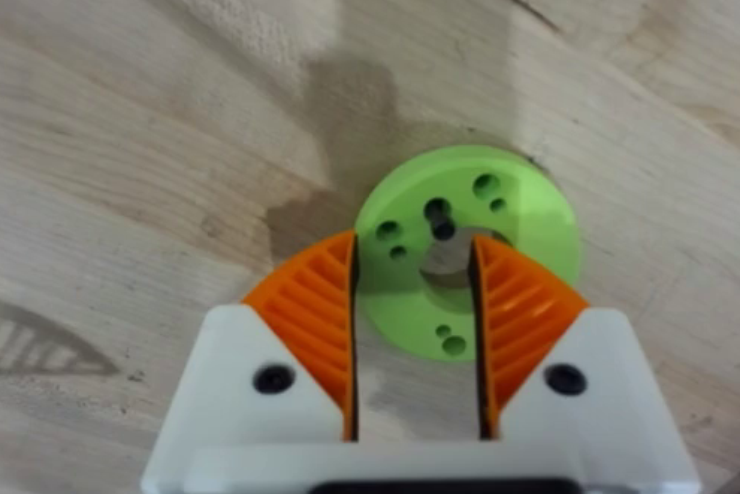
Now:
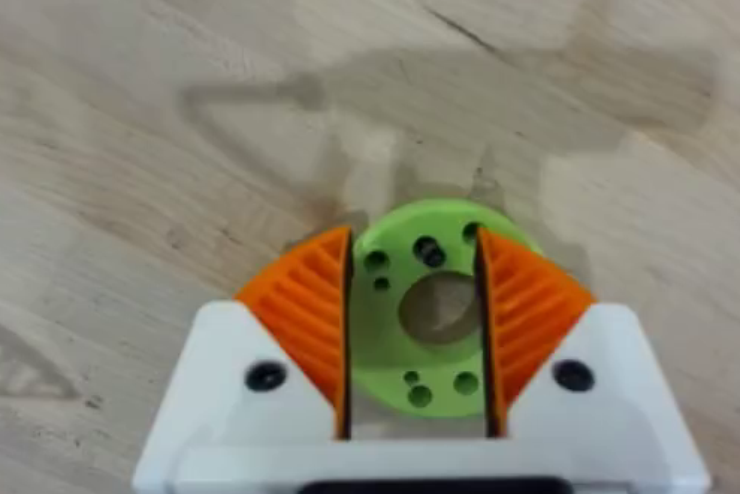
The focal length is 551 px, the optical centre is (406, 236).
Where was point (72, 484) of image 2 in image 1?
[121, 443]
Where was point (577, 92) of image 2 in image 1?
[641, 77]
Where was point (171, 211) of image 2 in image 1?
[204, 200]
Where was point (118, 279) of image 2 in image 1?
[152, 266]
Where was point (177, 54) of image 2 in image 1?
[201, 29]
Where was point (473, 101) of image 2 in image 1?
[531, 85]
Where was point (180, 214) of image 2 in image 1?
[214, 203]
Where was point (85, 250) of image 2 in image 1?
[114, 239]
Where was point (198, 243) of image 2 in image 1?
[234, 231]
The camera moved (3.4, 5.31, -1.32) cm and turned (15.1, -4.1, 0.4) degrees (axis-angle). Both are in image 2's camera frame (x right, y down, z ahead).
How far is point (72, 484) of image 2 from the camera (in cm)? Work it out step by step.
Same point in image 1: (121, 443)
Lens distortion: small
With the camera's turn undone = (121, 443) rotated by (-15.1, 4.1, -0.4) degrees = (134, 622)
Parallax in y = 622 - 484 = 138 px
Pixels from centre = 622 - 236 = 386 px
Depth = (focal length * move down - pixels from centre * move ahead) / parallax = (551 * 5.31 - 386 * (-1.32)) / 138 = (2925.81 - (-509.52)) / 138 = 3435.33 / 138 = 24.9 cm
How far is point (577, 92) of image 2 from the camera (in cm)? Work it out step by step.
Same point in image 1: (641, 77)
Lens distortion: small
With the camera's turn undone = (641, 77) rotated by (-15.1, 4.1, -0.4) degrees = (678, 222)
Parallax in y = 222 - 92 = 130 px
Pixels from centre = 222 - 236 = -14 px
Depth = (focal length * move down - pixels from centre * move ahead) / parallax = (551 * 5.31 - (-14) * (-1.32)) / 130 = (2925.81 - 18.48) / 130 = 2907.33 / 130 = 22.4 cm
